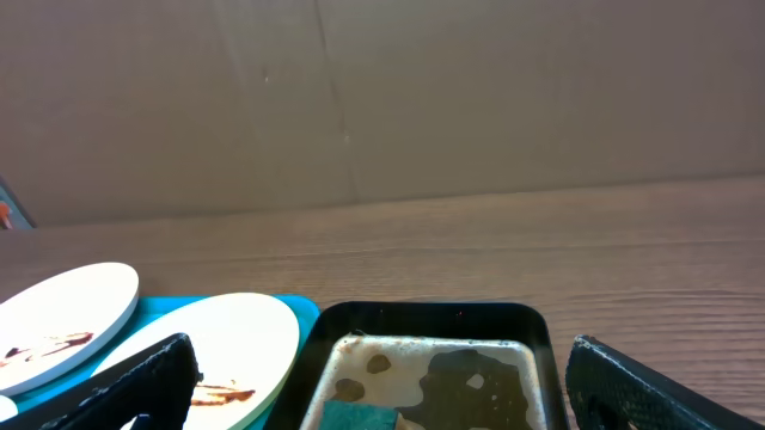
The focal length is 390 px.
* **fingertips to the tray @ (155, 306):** 17 inches
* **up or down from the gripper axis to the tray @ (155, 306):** down
